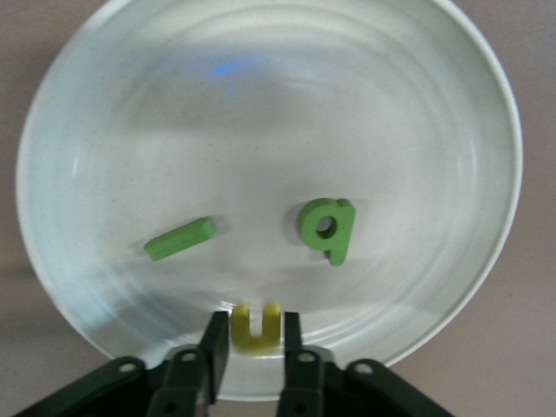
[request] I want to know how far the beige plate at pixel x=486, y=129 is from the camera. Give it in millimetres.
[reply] 134 millimetres
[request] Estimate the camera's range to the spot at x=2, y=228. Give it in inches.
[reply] 5.9 inches
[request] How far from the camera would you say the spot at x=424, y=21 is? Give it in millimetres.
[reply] 114 millimetres
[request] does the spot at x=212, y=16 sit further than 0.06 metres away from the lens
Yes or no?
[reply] Yes
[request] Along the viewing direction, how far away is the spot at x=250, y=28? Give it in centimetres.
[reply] 12.0 centimetres
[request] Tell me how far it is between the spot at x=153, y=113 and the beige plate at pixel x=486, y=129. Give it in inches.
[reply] 5.2 inches
